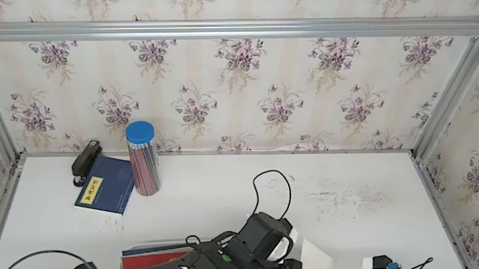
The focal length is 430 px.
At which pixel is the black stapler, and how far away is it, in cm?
(83, 163), 114.6 cm
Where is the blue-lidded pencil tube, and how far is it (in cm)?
(141, 137), 99.7 cm
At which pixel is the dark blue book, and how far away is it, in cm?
(110, 182), 115.4 cm
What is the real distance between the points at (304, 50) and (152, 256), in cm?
61.6
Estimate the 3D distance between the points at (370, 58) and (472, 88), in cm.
26.2
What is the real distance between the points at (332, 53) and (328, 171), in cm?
32.7
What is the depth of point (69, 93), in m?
1.117
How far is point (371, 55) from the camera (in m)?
1.058
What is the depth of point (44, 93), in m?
1.117
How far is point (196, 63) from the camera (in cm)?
106.7
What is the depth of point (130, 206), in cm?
111.6
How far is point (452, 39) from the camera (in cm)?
101.7
